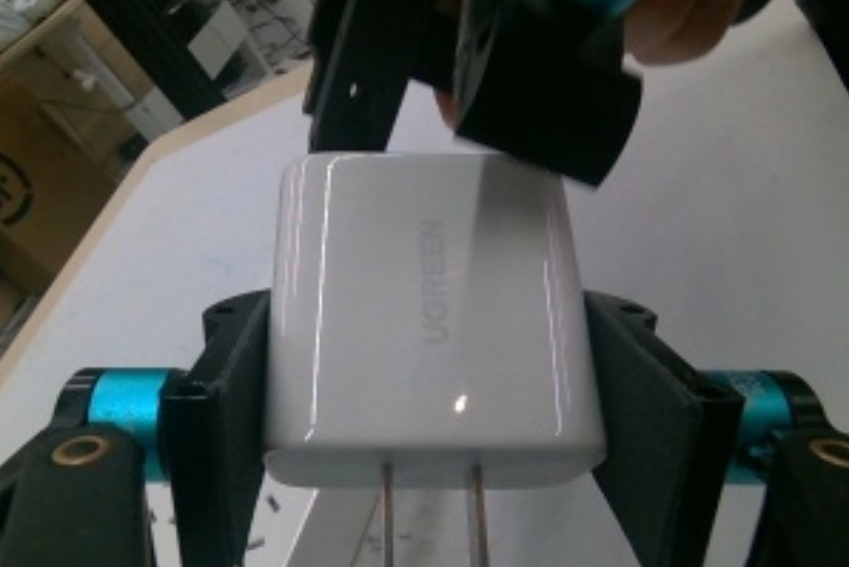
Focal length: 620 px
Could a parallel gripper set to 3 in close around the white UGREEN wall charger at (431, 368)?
Yes
